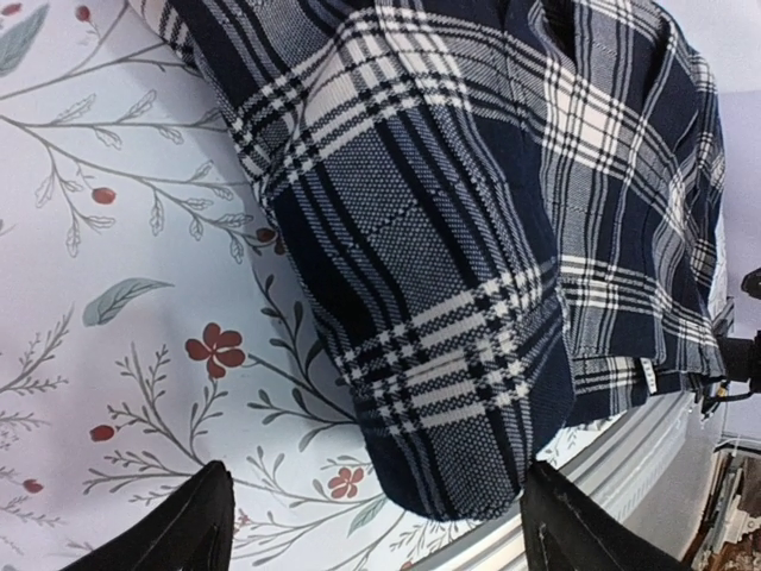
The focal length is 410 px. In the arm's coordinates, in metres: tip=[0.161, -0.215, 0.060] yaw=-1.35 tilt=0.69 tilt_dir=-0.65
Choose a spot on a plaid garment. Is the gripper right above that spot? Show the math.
Plaid garment: pixel (488, 177)
Going straight down, the gripper lands at: (294, 417)
Gap right in the image ≈ 0.025 m
Gap up in the image ≈ 0.078 m
Image right, in the arm's axes = (cos(yaw), sin(yaw)) = (cos(-1.35), sin(-1.35)) = (0.219, -0.976)
Image up, in the arm's axes = (-sin(yaw), cos(yaw)) = (0.976, 0.219)
Move = gap right × image right + gap up × image up = 0.025 × (0.219, -0.976) + 0.078 × (0.976, 0.219) = (0.082, -0.007) m
Target = tip + move = (0.161, -0.215) + (0.082, -0.007) = (0.243, -0.222) m
Length of the move = √(0.082² + (-0.007)²) = 0.082 m
Lined up (within 0.02 m)? 0.082 ≥ 0.02, so no
